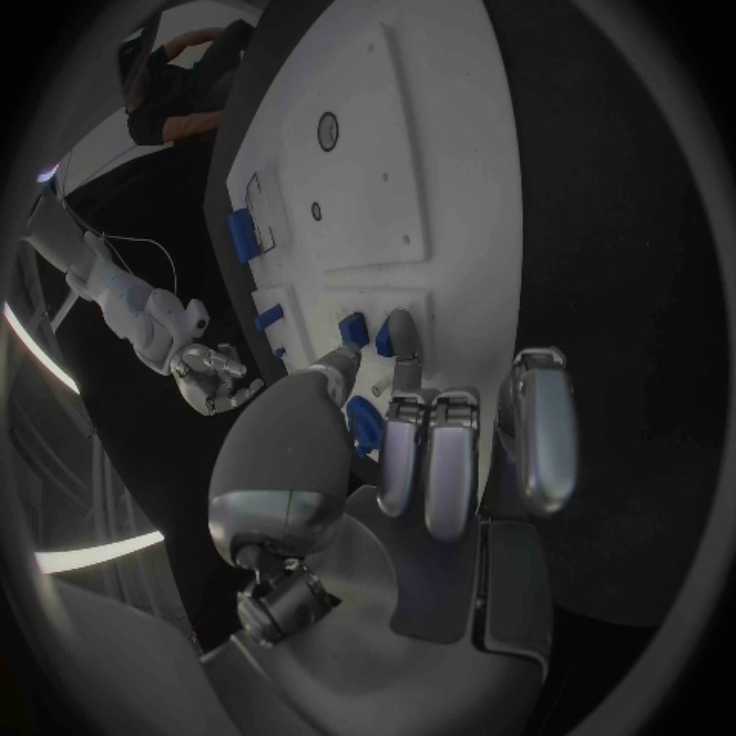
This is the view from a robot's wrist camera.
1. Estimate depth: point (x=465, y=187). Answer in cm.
8.2 centimetres.
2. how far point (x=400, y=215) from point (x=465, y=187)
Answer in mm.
37 millimetres.
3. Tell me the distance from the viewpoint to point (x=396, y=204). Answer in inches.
4.0 inches.
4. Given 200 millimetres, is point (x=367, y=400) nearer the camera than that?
No.
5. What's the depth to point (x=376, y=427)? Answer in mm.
230 millimetres.
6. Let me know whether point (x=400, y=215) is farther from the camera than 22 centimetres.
No.
